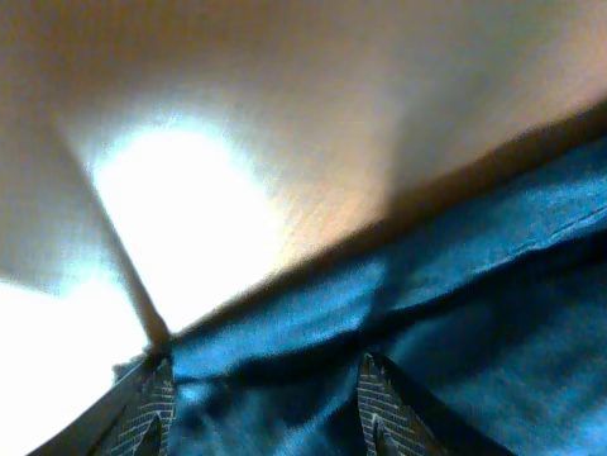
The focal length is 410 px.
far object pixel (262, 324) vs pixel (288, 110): Pixel (262, 324)
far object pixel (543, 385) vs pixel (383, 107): Pixel (543, 385)
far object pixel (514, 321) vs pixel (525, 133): Pixel (514, 321)
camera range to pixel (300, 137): 2.6 inches
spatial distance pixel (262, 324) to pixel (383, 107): 2.4 inches
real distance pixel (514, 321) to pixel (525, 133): 2.2 inches
